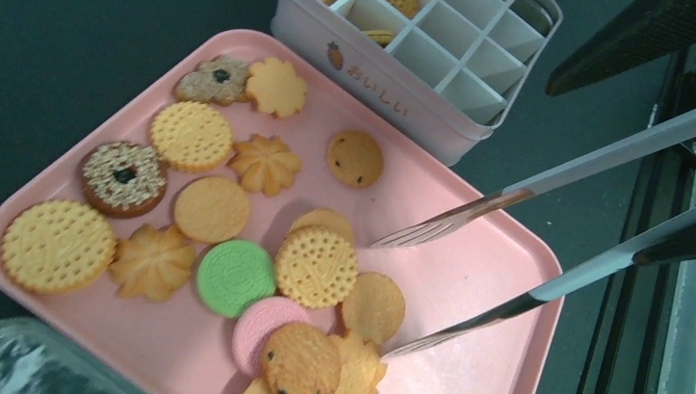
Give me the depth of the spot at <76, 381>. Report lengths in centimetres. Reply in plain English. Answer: Depth: 19.8 centimetres.
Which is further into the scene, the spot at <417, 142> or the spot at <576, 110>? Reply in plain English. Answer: The farther one is the spot at <576, 110>.
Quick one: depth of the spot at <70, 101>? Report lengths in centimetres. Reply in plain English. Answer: Estimated at 24.9 centimetres.
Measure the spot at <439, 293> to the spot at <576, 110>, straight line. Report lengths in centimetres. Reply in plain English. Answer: Just about 24.7 centimetres.
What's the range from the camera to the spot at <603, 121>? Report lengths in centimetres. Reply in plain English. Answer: Close to 40.6 centimetres.
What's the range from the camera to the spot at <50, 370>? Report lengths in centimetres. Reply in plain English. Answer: 19.6 centimetres.
